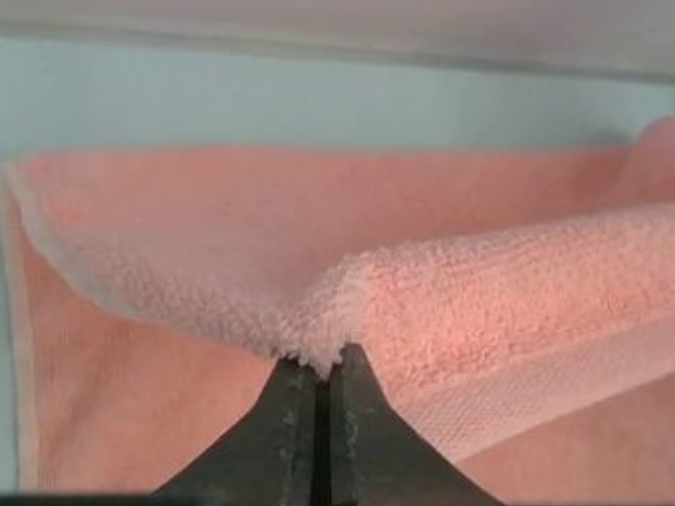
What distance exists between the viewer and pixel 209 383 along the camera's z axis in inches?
11.70

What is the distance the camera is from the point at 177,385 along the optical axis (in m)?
0.293

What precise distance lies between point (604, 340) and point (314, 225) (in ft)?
0.569

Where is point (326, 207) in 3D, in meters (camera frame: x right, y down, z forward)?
(-0.005, -0.020, 0.343)

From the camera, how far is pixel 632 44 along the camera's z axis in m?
0.435

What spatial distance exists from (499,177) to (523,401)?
0.225 meters

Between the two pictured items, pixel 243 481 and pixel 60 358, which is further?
pixel 60 358

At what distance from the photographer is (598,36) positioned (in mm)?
421

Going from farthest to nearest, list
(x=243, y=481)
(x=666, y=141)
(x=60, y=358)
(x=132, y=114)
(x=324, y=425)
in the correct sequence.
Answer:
(x=666, y=141) → (x=132, y=114) → (x=60, y=358) → (x=324, y=425) → (x=243, y=481)

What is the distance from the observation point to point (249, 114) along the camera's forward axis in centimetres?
35.8

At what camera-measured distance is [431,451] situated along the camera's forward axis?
0.092 m

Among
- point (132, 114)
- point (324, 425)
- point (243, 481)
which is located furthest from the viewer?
point (132, 114)

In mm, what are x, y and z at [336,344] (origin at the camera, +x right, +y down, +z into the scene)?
(0, 16, 137)

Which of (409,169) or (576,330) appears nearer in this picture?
(576,330)

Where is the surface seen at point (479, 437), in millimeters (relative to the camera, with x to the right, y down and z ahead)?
(32, 41, 173)

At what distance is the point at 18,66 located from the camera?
329 mm

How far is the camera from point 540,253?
172 millimetres

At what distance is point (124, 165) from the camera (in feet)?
1.047

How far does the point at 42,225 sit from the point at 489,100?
236 millimetres

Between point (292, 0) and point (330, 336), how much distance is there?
0.824 feet

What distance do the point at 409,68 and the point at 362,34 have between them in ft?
0.104

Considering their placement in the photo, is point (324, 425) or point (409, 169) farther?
point (409, 169)
